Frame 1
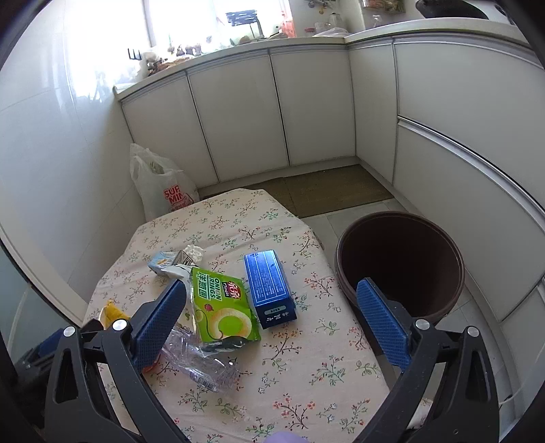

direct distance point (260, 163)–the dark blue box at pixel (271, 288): 0.90m
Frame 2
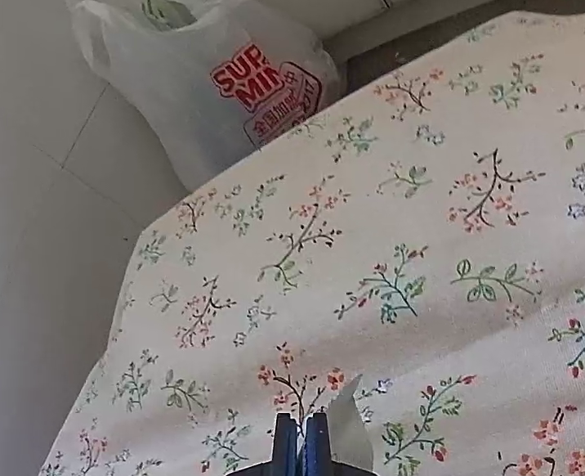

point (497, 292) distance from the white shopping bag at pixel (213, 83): 0.58m
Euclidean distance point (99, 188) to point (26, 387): 0.31m
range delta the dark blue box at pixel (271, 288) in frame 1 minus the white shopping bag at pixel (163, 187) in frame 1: -0.58m
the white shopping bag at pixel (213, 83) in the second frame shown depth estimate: 0.70m
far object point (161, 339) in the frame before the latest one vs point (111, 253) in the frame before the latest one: point (111, 253) in the frame before the latest one
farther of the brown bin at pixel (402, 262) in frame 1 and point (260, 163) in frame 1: point (260, 163) in frame 1
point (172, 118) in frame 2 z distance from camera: 0.73m
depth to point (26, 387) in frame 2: 0.51m
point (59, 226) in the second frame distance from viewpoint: 0.62m
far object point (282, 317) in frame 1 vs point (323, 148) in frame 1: point (323, 148) in frame 1
